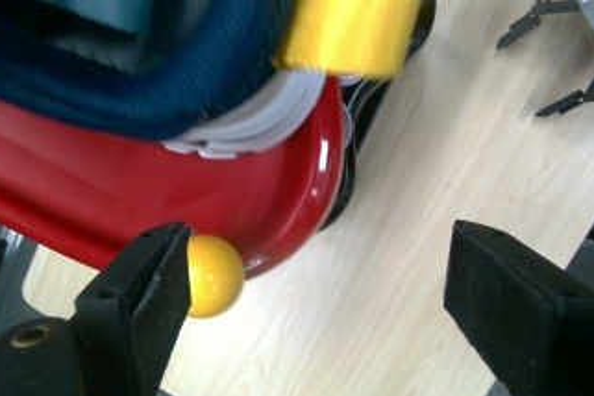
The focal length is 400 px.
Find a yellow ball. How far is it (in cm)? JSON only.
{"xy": [215, 259], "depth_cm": 14.8}
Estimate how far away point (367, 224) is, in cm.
47.0
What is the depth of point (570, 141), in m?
0.422
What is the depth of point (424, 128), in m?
0.450
